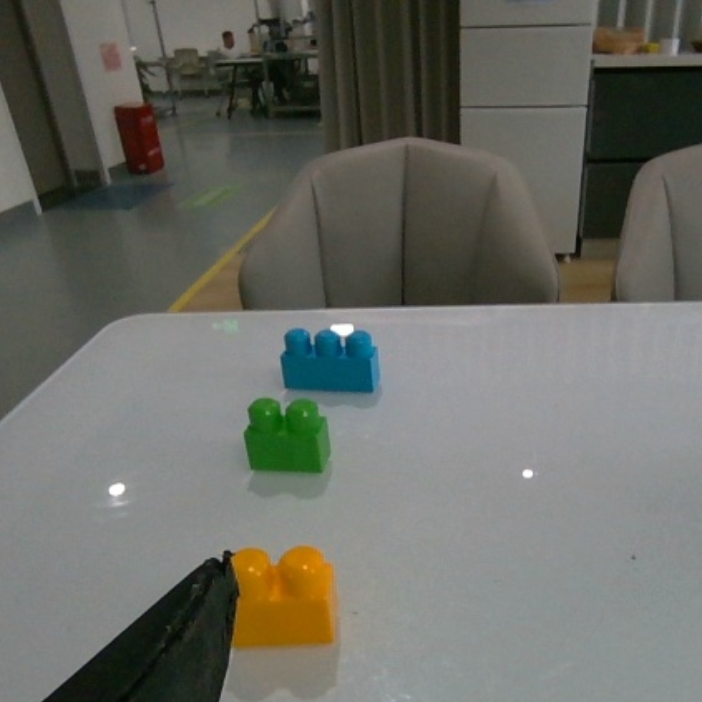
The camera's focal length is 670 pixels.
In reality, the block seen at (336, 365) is 0.06 meters wide.
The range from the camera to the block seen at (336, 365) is 0.67 meters.
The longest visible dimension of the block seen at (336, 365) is 0.10 meters.
